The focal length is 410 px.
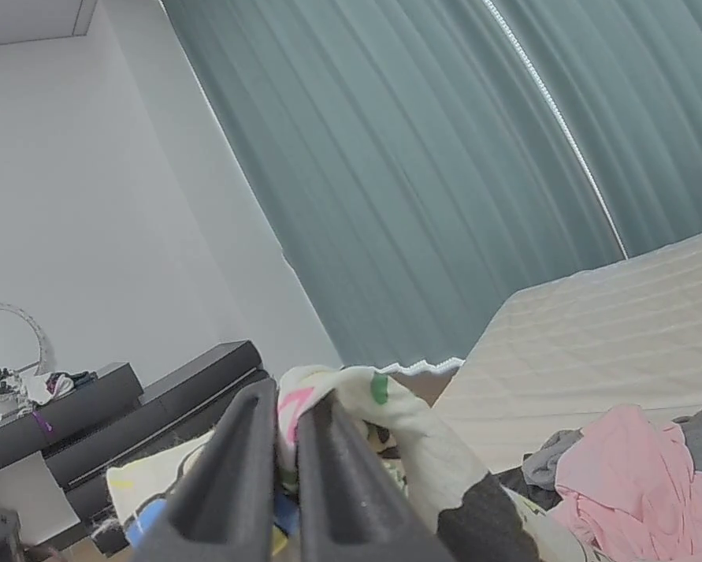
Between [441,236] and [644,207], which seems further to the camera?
[441,236]

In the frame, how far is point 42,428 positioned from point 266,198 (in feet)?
5.487

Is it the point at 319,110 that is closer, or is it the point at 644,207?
the point at 644,207

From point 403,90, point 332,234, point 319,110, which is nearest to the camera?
point 403,90

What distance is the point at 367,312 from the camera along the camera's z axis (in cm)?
227.8

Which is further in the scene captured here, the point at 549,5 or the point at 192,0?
the point at 192,0

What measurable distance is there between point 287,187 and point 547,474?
1.951 meters

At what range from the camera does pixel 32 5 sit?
158.1 cm

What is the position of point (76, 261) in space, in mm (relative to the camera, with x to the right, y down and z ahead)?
(-1508, -42, 1956)

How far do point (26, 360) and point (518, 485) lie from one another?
213.0cm

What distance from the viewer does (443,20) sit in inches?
52.58

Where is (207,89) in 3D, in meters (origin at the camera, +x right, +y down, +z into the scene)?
(-0.889, -1.182, 2.249)

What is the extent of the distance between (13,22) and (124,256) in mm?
1682

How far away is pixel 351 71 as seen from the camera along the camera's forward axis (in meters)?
1.667

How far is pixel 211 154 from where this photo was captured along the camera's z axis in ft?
7.387

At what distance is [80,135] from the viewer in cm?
205.5

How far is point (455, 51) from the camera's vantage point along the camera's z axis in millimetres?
1379

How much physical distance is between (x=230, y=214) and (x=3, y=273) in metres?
1.312

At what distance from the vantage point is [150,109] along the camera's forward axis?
2.007 metres

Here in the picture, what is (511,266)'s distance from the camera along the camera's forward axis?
1.662 metres

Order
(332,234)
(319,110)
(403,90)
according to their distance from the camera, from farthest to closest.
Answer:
(332,234), (319,110), (403,90)

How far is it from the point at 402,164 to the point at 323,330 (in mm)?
1230

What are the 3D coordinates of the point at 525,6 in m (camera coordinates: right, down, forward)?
(0.642, -0.886, 1.160)
